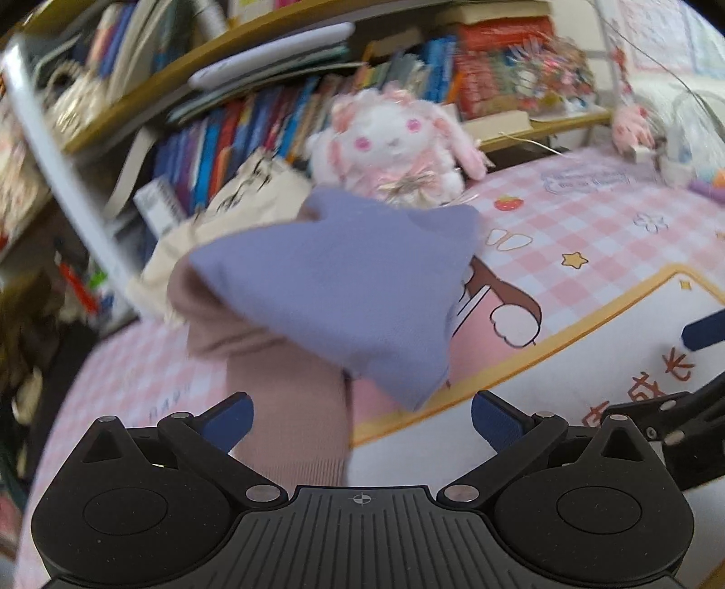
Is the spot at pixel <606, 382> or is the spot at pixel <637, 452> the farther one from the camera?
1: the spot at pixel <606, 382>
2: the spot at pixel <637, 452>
1
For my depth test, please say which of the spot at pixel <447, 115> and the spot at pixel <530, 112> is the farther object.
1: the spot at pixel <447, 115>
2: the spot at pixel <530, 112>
2
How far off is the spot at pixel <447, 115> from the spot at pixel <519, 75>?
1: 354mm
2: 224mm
2
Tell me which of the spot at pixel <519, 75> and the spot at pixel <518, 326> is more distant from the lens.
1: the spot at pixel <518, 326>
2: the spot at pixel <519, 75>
2
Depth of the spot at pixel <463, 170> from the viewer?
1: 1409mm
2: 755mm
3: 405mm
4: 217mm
3
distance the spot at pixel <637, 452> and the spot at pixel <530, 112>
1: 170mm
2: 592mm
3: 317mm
2
